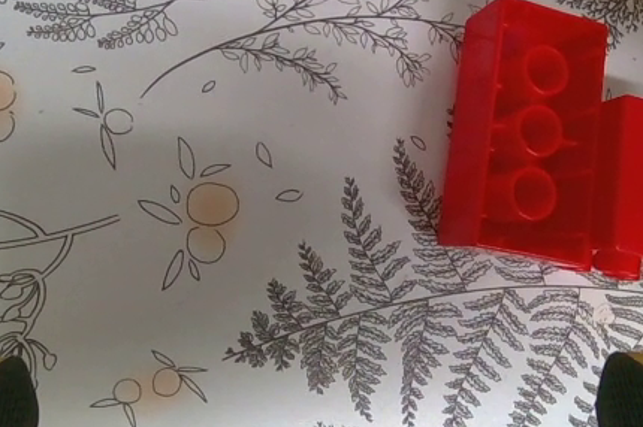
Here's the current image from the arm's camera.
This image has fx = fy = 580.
How broad is the small red studded plastic brick seen at 519,169?
1: 3.0 inches
2: 2.0 inches
3: 1.4 inches
Answer: 3
How long is the small red studded plastic brick seen at 519,169 from one end to the other?
1: 4.1 inches
2: 2.4 inches
Answer: 2
camera to the small red studded plastic brick seen at 519,169 distance pls
1: 10.1 inches
2: 3.2 inches
3: 5.7 inches
4: 1.8 inches
Answer: 3
